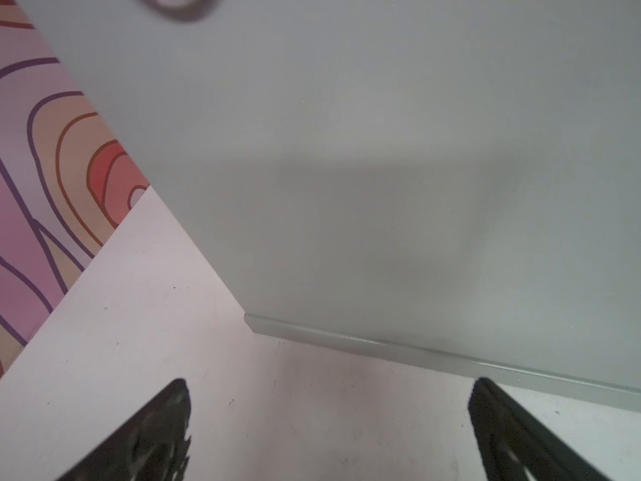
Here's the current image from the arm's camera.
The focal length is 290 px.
> Depth to the spot at <438, 461>, please.
approx. 13.6 cm
> Estimate, in the real 3D scene, the distance from the spot at <30, 83> to the spot at <218, 181>.
approx. 29.6 cm
> depth from camera for the spot at <17, 80>
approx. 24.9 cm
